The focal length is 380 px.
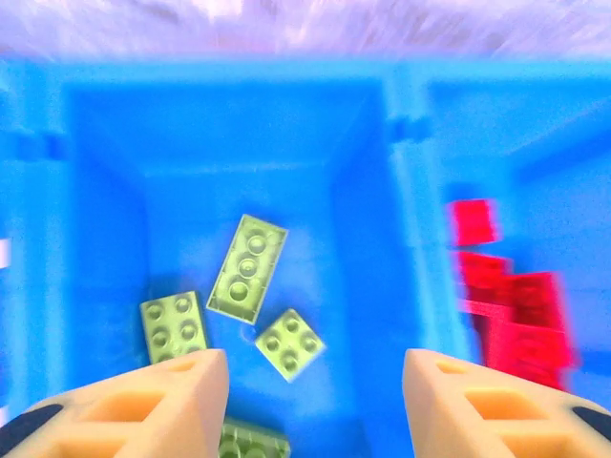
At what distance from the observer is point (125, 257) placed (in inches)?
7.92

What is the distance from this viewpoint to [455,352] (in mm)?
153

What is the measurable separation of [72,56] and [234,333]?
0.737ft

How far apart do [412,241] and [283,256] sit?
0.116m

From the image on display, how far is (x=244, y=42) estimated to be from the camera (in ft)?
0.946

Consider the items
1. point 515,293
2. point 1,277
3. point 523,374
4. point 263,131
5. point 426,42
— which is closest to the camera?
point 1,277

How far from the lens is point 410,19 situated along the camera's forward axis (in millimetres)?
315

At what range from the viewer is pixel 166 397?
2.62 inches

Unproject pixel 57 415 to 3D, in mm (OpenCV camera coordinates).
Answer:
(-41, 30, 60)

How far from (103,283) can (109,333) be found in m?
0.023

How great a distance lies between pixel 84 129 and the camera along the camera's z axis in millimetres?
157

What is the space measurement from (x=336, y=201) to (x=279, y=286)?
0.225ft

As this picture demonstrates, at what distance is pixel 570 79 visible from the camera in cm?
18.6

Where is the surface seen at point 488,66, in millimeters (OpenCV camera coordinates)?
(85, -78, 177)

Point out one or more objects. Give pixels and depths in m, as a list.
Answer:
- red legos (506, 320): 0.241 m
- green legos (247, 268): 0.243 m

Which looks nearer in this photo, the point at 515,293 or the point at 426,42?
the point at 515,293

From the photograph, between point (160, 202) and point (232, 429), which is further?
point (160, 202)

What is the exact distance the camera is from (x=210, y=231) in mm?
251
